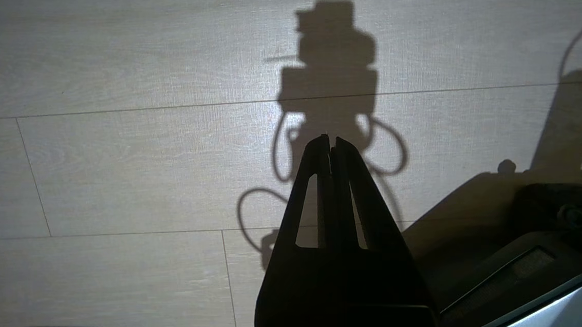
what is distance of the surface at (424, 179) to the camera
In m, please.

About 0.497 m

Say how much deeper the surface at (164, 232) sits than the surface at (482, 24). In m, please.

About 0.115 m

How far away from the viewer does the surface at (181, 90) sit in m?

About 0.481 m

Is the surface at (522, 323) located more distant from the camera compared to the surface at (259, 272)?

No

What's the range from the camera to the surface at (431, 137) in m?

About 0.479 m

